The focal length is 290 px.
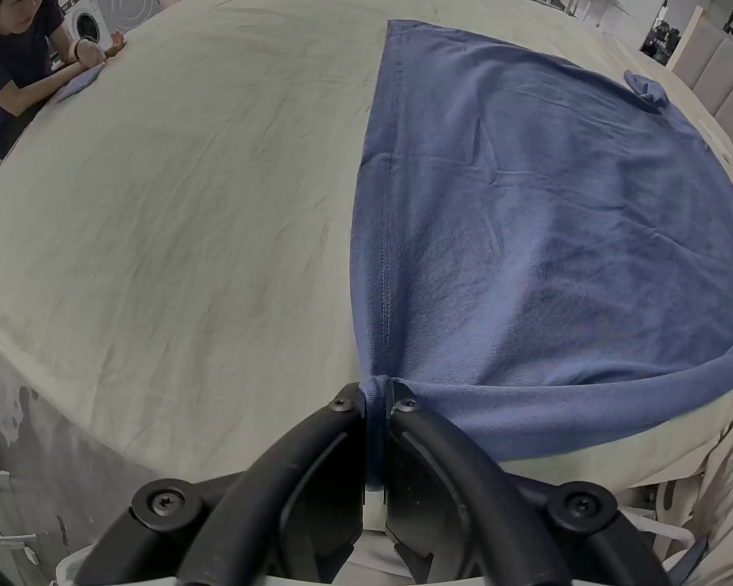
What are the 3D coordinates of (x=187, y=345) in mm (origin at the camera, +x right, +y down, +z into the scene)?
(-102, 33, 145)

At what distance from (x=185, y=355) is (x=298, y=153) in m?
0.152

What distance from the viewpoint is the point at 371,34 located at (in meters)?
0.260

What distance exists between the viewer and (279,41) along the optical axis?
0.254 m

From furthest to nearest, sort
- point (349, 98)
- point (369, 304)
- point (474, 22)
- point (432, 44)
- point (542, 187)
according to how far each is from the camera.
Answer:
1. point (474, 22)
2. point (432, 44)
3. point (349, 98)
4. point (542, 187)
5. point (369, 304)

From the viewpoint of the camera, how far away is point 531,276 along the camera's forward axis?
14.8cm

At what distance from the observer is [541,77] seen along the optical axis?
237 mm

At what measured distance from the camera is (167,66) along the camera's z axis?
250 millimetres

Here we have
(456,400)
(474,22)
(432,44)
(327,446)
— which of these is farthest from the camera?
(474,22)

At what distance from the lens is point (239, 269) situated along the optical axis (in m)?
0.158

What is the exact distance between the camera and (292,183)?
0.177 m

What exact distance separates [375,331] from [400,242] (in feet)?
0.171

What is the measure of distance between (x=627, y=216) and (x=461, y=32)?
0.333 metres

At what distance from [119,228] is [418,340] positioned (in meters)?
0.227

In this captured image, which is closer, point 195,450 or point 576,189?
point 195,450

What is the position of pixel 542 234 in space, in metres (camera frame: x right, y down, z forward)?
(0.112, -0.035, 0.159)

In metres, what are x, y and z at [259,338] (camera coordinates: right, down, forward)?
(-0.057, 0.025, 0.149)

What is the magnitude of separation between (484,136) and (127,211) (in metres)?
0.290

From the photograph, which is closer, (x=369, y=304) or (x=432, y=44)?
(x=369, y=304)

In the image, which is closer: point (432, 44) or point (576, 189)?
point (576, 189)

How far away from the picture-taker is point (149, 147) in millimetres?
191

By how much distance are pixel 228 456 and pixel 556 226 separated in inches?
9.50

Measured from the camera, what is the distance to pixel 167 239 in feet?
0.535
